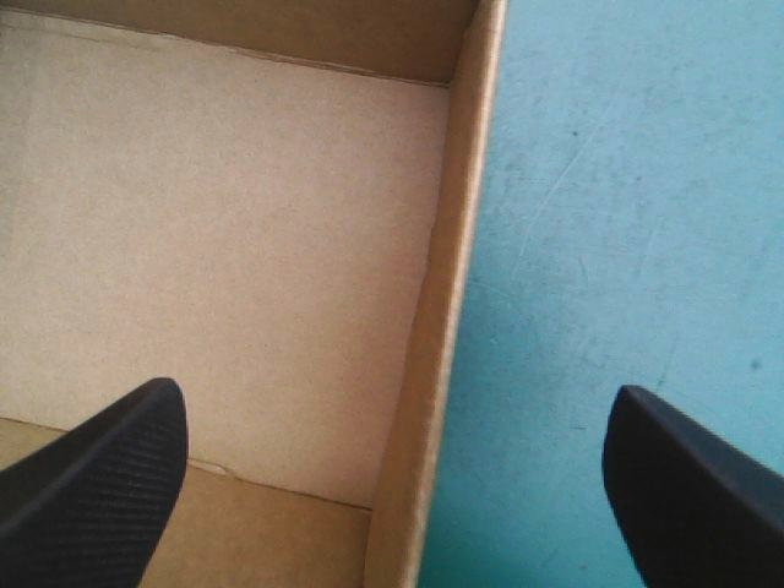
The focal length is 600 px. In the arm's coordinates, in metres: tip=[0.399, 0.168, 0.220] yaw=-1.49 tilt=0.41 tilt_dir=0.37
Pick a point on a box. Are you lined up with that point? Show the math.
Box: at (240, 183)
Spot straight below the gripper: (431, 351)
Offset right in the image ~ -0.083 m
Offset up in the image ~ 0.070 m
Image right, in the arm's axes = (cos(yaw), sin(yaw)) = (cos(-1.49), sin(-1.49)) = (0.081, -0.997)
Image up, in the arm's axes = (-sin(yaw), cos(yaw)) = (0.997, 0.081)
Move = offset right * image right + offset up * image up = -0.083 * (0.081, -0.997) + 0.070 * (0.997, 0.081) = (0.063, 0.088) m
Goal = tip + move = (0.399, 0.168) + (0.063, 0.088) = (0.462, 0.256) m
Length of the move = sqrt(0.063**2 + 0.088**2) = 0.108 m
Lined up (within 0.02 m)? 0.108 >= 0.02, so no
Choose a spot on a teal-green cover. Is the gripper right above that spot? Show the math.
Teal-green cover: at (627, 263)
Spot straight below the gripper: (431, 351)
Offset right in the image ~ 0.079 m
Offset up in the image ~ 0.038 m
Image right, in the arm's axes = (cos(yaw), sin(yaw)) = (cos(-1.49), sin(-1.49)) = (0.081, -0.997)
Image up, in the arm's axes = (-sin(yaw), cos(yaw)) = (0.997, 0.081)
Move = offset right * image right + offset up * image up = 0.079 * (0.081, -0.997) + 0.038 * (0.997, 0.081) = (0.044, -0.076) m
Goal = tip + move = (0.399, 0.168) + (0.044, -0.076) = (0.443, 0.092) m
Length of the move = sqrt(0.044**2 + (-0.076)**2) = 0.088 m
Lined up (within 0.02 m)? 0.088 >= 0.02, so no
